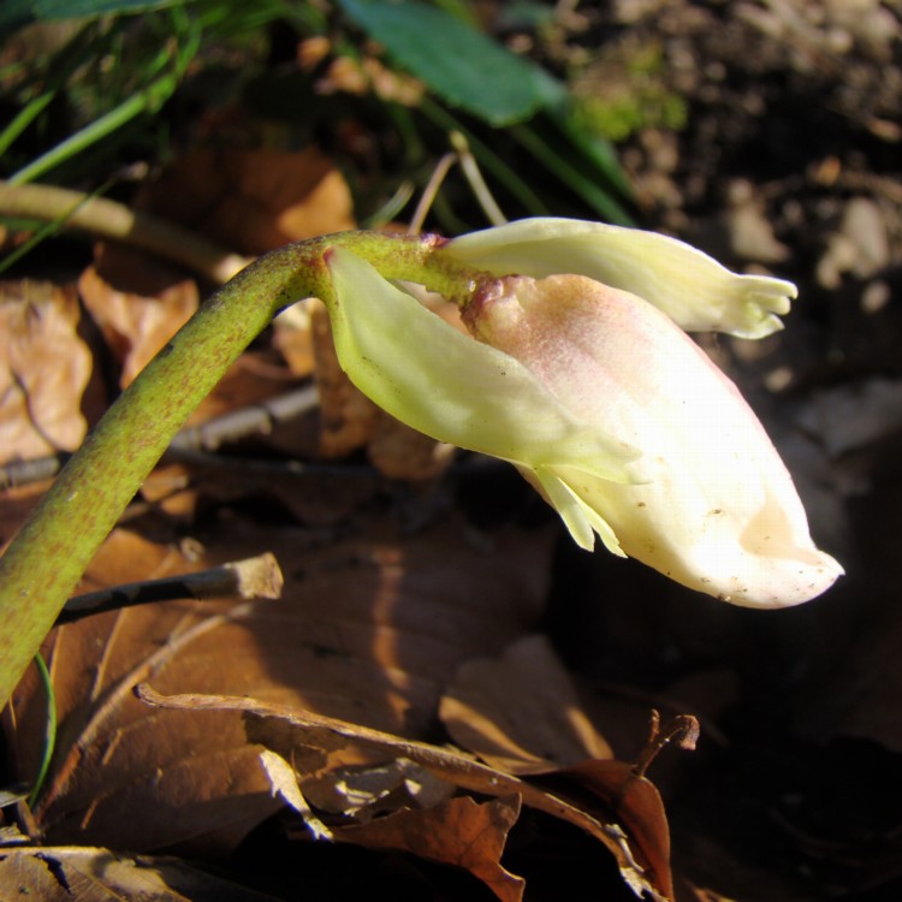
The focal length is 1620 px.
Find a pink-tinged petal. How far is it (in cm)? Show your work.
Position in the image: (674, 431)
Edge pixels: (515, 279), (800, 600)
Apparent size = sqrt((800 - 515)**2 + (600 - 279)**2) = 429 px
Physical size ~ 3.5 cm
Depth = focal length * physical size / apparent size = 1620 * 3.5 / 429 = 13.2 cm
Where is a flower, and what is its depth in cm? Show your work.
Position in the image: (600, 396)
Edge pixels: (330, 251), (838, 565)
Apparent size = sqrt((838 - 330)**2 + (565 - 251)**2) = 597 px
Physical size ~ 4.8 cm
Depth = focal length * physical size / apparent size = 1620 * 4.8 / 597 = 13.0 cm
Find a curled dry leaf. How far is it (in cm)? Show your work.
Position in the image: (254, 195)
Edge pixels: (143, 193), (350, 200)
Apparent size = sqrt((350 - 143)**2 + (200 - 193)**2) = 207 px
Physical size ~ 2.6 cm
Depth = focal length * physical size / apparent size = 1620 * 2.6 / 207 = 20.3 cm
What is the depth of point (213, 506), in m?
0.178
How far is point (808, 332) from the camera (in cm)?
22.4
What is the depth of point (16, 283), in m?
0.187
